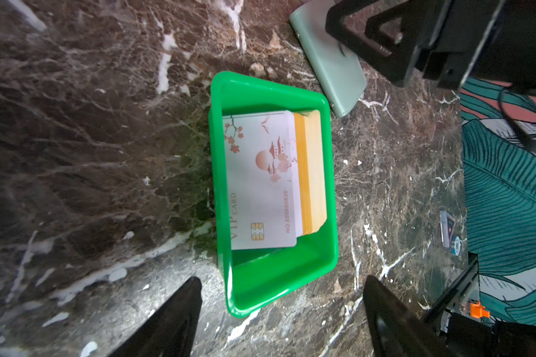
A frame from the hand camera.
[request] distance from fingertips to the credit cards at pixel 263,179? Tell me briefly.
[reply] 66 mm.
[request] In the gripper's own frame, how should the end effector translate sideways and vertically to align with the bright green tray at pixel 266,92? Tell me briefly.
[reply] Go 7 mm to the left and 72 mm up.
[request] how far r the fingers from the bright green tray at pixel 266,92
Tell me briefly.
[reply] Close to 108 mm.
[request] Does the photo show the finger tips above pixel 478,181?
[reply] No.
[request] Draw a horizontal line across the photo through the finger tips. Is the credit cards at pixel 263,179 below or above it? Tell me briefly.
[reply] The credit cards at pixel 263,179 appears above the finger tips in the photo.
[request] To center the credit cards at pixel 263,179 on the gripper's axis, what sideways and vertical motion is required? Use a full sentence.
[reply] It's 10 mm to the left and 21 mm up in the gripper's frame.
